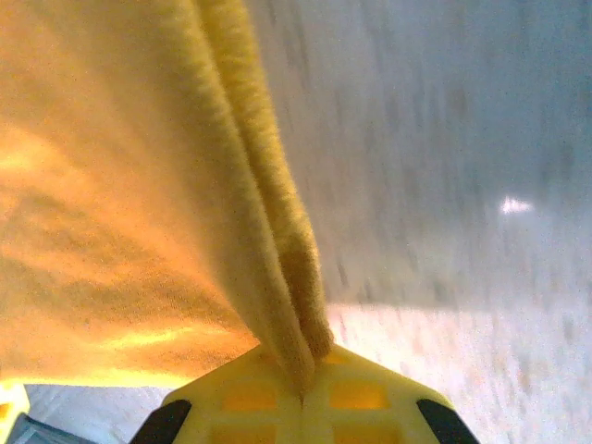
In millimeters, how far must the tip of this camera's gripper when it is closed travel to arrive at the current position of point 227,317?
29

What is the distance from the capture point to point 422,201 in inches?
2.86

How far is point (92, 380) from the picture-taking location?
0.160 m

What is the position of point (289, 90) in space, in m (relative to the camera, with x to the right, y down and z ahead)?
(-0.002, -0.026, 0.069)

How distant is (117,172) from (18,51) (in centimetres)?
3.2

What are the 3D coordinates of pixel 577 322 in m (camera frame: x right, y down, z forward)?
(0.059, 0.020, 0.075)

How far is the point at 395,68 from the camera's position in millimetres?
60

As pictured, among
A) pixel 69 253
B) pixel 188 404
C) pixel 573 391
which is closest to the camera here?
pixel 188 404

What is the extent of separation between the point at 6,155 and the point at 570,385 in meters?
0.159

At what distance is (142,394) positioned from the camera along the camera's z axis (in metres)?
0.233

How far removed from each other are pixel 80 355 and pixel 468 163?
0.538 ft

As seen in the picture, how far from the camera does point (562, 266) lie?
0.069 m

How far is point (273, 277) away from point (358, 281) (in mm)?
23

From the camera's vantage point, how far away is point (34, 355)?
16.0 centimetres

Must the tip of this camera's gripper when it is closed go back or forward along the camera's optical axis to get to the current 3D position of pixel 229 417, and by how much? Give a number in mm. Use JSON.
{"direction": "back", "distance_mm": 35}

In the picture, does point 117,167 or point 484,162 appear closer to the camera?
point 484,162

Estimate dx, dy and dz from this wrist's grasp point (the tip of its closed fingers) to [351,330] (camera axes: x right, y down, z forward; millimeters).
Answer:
(15, -4, 13)

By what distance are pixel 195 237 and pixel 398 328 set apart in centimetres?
5.9

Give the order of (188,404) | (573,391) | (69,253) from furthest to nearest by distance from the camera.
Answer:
1. (69,253)
2. (573,391)
3. (188,404)

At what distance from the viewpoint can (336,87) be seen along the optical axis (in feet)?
0.216

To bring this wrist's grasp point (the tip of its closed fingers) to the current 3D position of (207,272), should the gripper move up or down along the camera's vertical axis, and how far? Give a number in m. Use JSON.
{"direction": "up", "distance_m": 0.022}

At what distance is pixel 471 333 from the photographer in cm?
8.9

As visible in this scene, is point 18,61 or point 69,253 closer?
point 18,61

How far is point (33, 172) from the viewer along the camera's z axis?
102 mm

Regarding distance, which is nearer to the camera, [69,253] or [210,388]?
[210,388]

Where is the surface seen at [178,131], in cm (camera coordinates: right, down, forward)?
(-2.6, -2.0, 7.7)

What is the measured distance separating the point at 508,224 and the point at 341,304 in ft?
0.158
